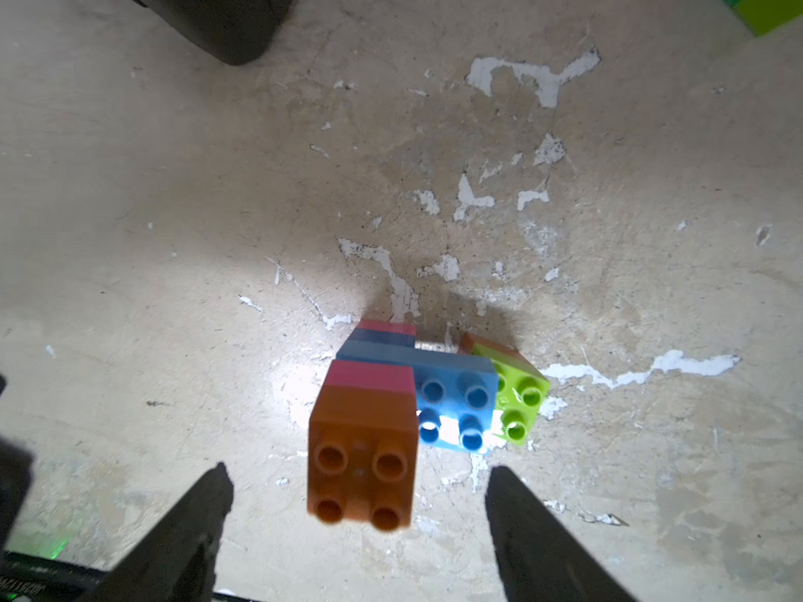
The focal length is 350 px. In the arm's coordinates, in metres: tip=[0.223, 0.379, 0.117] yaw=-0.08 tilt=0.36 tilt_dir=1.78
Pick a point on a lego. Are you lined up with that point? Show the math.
Lego: at (362, 423)
Where the gripper would land: (357, 482)
Offset right in the image ≈ 0.001 m
Offset up in the image ≈ 0.016 m
Image right, in the arm's axes = (cos(yaw), sin(yaw)) = (cos(-0.08), sin(-0.08)) = (0.997, -0.080)
Image up, in the arm's axes = (-sin(yaw), cos(yaw)) = (0.080, 0.997)
Move = offset right * image right + offset up * image up = 0.001 * (0.997, -0.080) + 0.016 * (0.080, 0.997) = (0.002, 0.016) m
New position = tip + move = (0.223, 0.379) + (0.002, 0.016) = (0.225, 0.395) m
Distance to move = sqrt(0.002^2 + 0.016^2) = 0.016 m
Lined up (within 0.02 m)? 0.016 < 0.02, so yes
